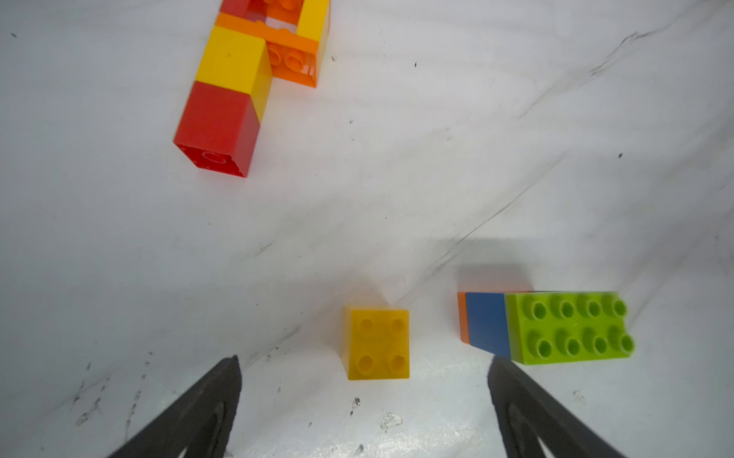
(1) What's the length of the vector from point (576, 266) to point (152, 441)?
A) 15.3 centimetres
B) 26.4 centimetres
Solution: B)
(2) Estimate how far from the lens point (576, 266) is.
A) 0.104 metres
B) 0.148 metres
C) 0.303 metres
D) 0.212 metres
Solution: D)
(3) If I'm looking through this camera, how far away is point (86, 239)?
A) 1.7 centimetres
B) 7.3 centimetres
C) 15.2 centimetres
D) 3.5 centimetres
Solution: C)
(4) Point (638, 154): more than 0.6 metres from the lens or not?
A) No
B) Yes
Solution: A)
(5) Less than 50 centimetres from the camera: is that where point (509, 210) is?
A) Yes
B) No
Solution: A)
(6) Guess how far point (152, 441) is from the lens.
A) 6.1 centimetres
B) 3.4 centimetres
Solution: A)
